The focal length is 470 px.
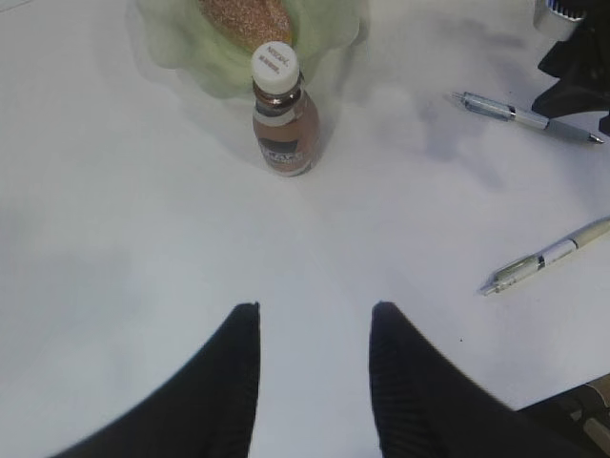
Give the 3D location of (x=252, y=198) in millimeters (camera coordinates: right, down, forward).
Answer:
(-53, -15, 461)

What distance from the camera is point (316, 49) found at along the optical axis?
0.480 meters

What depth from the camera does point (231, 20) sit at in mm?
451

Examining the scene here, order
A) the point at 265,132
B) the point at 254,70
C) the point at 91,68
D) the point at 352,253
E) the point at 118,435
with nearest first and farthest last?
the point at 118,435 < the point at 254,70 < the point at 265,132 < the point at 352,253 < the point at 91,68

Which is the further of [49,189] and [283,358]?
[49,189]

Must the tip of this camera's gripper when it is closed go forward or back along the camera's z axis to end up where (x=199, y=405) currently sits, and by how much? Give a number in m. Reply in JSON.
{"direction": "back", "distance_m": 0.046}

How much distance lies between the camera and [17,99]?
19.81 inches

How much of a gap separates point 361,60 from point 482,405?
1.505 ft

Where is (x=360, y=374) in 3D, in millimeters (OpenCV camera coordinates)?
(49, 142, 416)

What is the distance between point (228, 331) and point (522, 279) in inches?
15.30

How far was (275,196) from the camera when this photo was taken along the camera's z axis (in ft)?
1.510

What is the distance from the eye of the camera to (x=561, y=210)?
0.441 meters

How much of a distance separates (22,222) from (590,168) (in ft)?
1.817

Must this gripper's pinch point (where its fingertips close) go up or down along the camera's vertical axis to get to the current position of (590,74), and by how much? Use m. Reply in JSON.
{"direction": "up", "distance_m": 0.126}

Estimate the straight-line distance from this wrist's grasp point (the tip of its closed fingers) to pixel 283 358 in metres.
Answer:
0.319

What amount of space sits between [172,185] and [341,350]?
0.750ft

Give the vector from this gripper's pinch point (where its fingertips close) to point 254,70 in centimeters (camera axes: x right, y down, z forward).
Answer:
(-3.7, -12.8, 19.4)

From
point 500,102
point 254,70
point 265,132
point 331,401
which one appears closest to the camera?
point 254,70

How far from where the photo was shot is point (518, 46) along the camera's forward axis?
0.485 meters

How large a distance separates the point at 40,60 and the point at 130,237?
22.8cm

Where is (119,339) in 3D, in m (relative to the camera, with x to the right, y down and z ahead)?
(-0.172, 0.116, 0.436)

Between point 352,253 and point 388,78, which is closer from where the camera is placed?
point 352,253

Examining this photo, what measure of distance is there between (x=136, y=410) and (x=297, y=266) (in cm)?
37.0

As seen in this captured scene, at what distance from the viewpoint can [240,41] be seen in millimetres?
468

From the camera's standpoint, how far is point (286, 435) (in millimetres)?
408

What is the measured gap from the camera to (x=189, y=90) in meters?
0.494

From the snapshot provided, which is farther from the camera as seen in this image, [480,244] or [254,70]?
[480,244]
